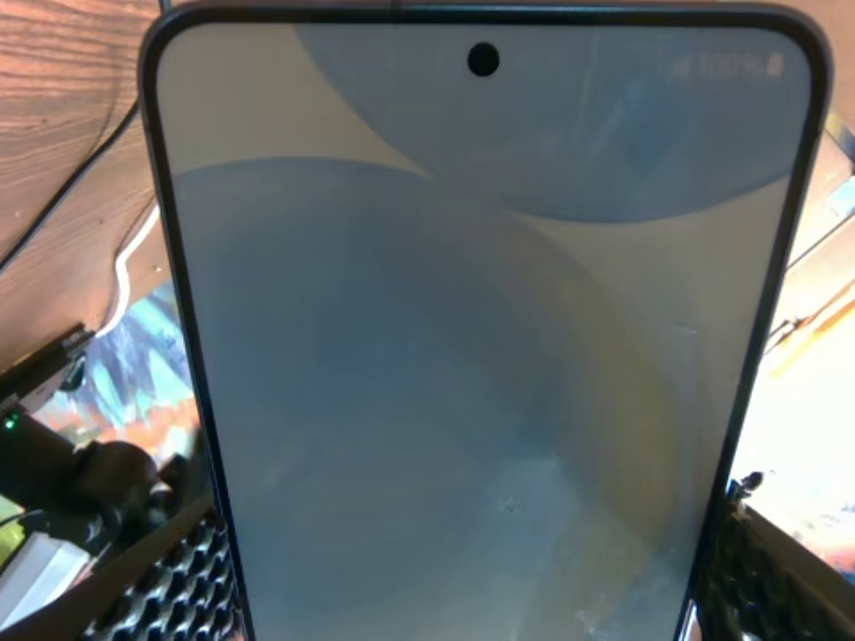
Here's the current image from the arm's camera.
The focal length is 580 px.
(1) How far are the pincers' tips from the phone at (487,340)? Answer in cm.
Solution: Something like 3.7 cm.
